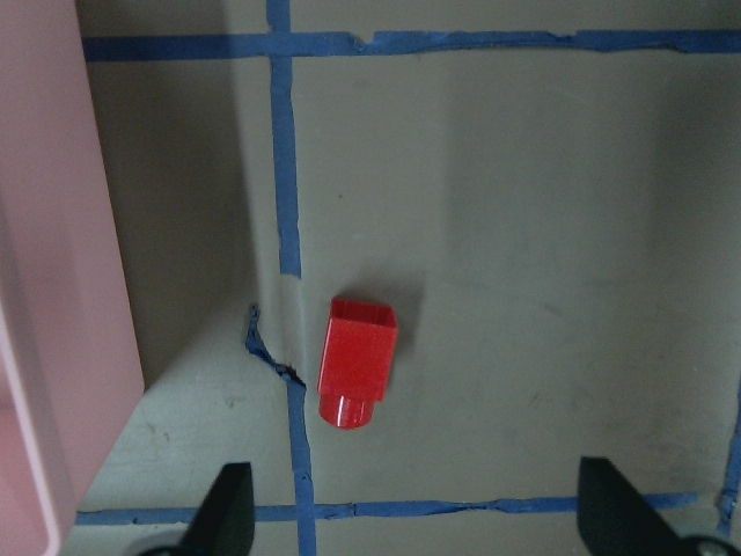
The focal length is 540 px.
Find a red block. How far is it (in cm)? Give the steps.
Position in the image: (364, 329)
Endpoints: (345, 427), (366, 304)
Span in pixels = sqrt((366 - 345)**2 + (427 - 304)**2) = 125 px
True span ~ 5.9 cm
Depth = focal length * true span / span in pixels = 540 * 5.9 / 125 = 25.5 cm
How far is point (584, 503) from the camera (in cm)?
14.1
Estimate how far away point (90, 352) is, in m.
0.214
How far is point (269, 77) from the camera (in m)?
0.239
